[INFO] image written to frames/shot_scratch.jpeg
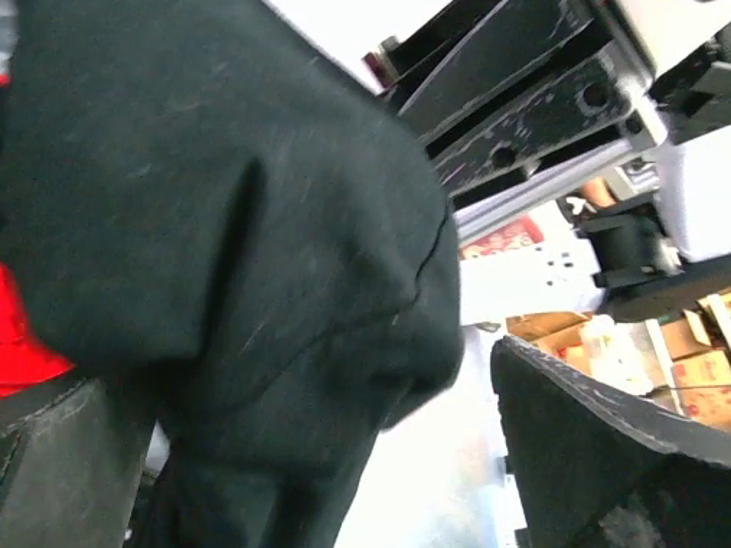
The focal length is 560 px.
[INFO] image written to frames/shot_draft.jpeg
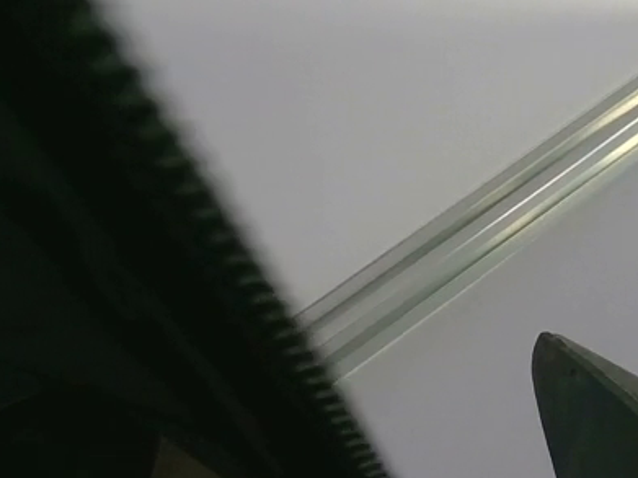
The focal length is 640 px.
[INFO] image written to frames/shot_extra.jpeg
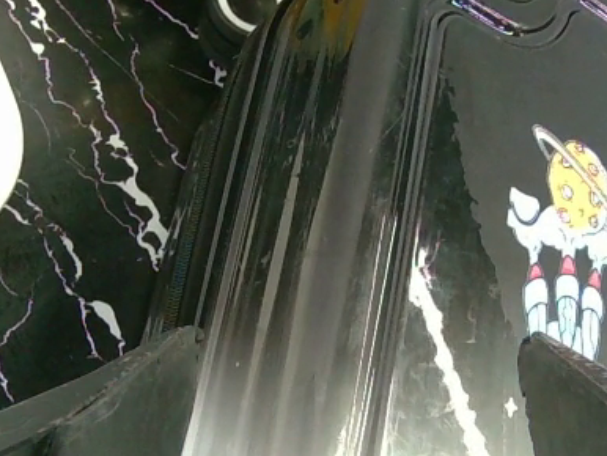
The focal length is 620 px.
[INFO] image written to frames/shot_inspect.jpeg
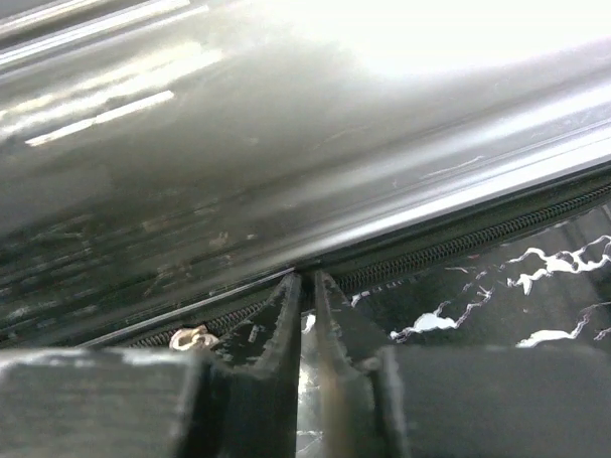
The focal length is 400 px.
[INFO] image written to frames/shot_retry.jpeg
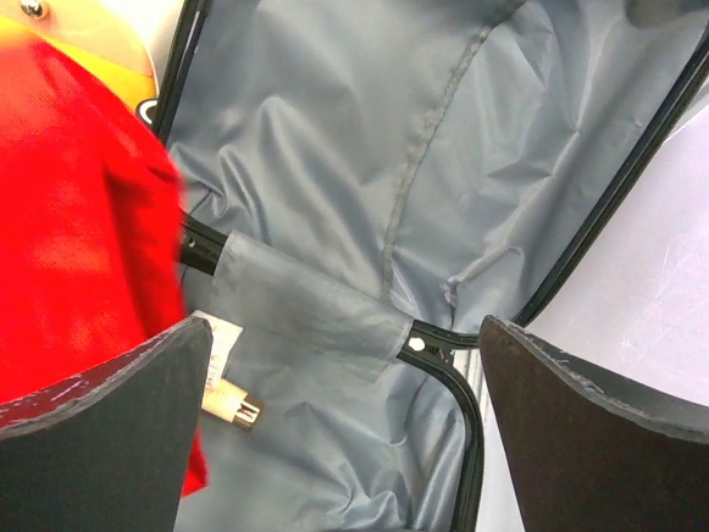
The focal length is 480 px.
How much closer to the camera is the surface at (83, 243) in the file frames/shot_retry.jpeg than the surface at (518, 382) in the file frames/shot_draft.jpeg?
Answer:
10.9 centimetres
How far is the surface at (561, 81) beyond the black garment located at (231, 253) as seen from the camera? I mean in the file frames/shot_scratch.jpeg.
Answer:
7.3 centimetres
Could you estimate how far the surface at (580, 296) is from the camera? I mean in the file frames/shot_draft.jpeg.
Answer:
33.4 centimetres
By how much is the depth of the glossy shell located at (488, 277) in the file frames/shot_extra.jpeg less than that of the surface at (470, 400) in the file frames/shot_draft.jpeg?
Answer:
10.7 centimetres
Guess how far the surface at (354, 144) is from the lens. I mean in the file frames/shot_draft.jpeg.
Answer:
32.6 centimetres
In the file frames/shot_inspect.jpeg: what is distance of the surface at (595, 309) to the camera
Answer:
25.7 centimetres
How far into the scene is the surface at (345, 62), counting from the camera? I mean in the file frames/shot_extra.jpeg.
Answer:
21.8 centimetres
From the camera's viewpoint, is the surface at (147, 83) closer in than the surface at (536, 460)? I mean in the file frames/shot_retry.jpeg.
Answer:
nope
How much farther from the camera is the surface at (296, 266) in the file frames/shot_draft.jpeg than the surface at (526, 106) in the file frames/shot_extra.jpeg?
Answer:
11.0 centimetres
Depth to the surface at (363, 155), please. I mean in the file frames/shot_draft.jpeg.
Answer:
33.1 centimetres
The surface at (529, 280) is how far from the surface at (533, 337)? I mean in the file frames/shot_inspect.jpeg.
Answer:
3.8 centimetres
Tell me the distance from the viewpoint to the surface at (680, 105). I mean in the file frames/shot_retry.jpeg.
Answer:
41.2 centimetres
